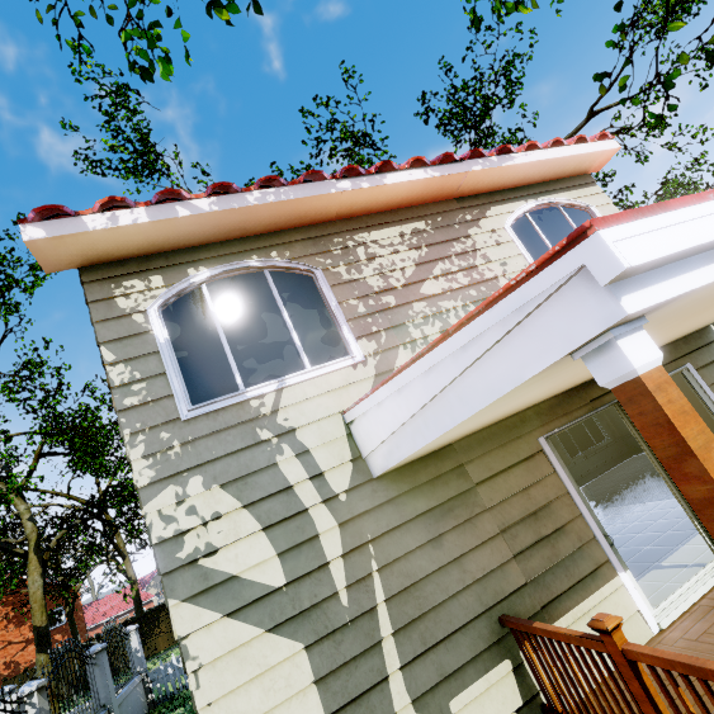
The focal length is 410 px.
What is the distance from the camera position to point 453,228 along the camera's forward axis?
589cm

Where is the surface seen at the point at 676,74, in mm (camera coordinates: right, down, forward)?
(3135, -2775, 4108)

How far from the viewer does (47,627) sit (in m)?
14.2

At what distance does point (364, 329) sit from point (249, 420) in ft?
5.55

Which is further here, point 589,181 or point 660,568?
point 589,181

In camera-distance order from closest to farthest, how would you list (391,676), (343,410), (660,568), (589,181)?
1. (391,676)
2. (343,410)
3. (660,568)
4. (589,181)

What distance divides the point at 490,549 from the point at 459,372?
265 cm

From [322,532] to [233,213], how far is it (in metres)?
3.50

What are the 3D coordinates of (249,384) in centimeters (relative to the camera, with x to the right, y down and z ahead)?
(-113, 29, 421)

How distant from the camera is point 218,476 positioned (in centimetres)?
370

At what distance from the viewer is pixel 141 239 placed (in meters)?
4.32

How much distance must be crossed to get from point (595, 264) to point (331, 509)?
10.4ft

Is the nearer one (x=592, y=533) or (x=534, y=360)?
(x=534, y=360)

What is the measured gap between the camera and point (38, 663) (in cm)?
1358

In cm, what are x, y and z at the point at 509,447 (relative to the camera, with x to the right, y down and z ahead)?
(170, 102, 455)

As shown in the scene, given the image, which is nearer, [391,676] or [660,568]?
[391,676]

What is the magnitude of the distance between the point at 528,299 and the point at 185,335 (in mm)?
3632

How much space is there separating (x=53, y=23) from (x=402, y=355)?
19.2 ft

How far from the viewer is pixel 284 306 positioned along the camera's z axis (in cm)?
473

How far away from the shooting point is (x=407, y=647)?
3.45 meters

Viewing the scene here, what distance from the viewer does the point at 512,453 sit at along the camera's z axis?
4517 mm

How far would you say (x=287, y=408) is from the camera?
13.6ft

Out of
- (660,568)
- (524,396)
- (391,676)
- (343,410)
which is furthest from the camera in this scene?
(660,568)
